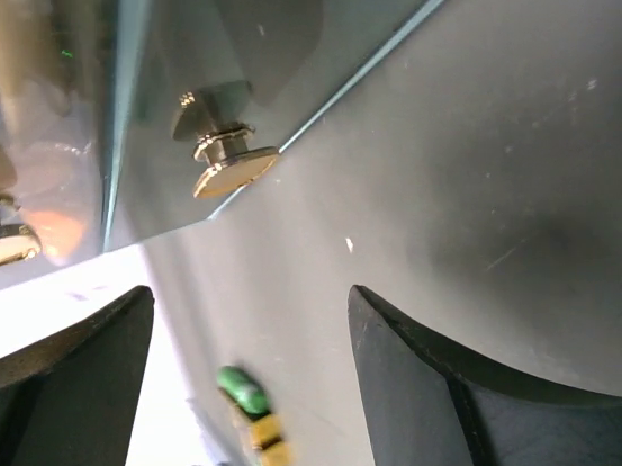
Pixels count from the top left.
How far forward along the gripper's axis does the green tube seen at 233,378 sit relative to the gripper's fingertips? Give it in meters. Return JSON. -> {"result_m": 0.07}
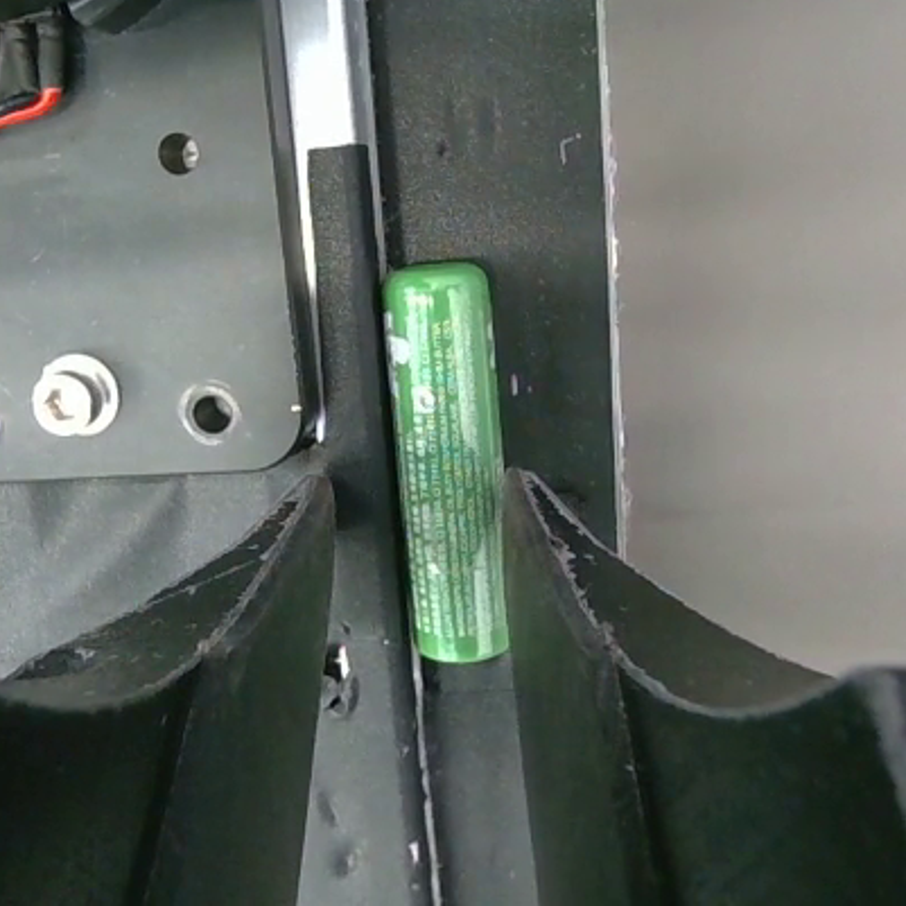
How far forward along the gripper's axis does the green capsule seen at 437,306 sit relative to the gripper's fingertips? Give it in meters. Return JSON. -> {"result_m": 0.02}
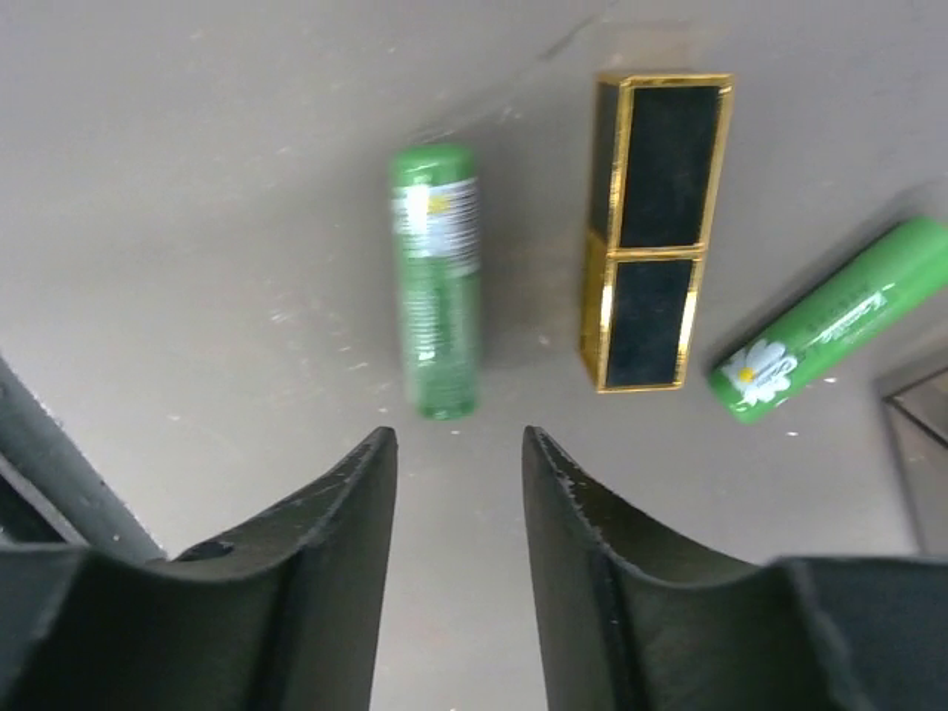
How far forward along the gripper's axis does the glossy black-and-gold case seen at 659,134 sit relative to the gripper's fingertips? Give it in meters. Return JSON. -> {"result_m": 0.03}
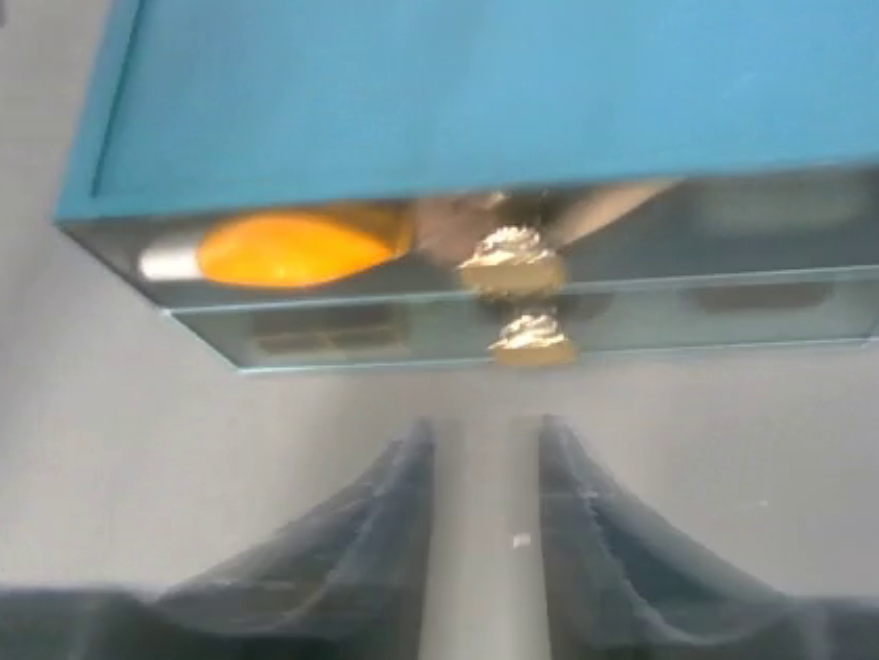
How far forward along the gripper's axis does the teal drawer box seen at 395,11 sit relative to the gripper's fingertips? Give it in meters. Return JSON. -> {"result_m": 0.22}
